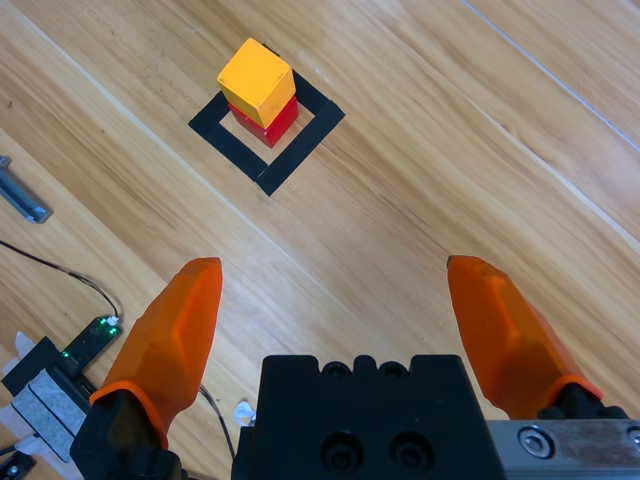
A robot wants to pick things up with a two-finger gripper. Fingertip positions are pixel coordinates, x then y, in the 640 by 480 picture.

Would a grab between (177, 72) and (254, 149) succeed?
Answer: No

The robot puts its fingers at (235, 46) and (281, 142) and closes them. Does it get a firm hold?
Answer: Yes

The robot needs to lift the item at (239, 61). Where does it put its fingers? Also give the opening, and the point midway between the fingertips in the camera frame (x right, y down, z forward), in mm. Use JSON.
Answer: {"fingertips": [[220, 56], [299, 131]], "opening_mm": 89, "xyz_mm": [-47, -122, 309]}

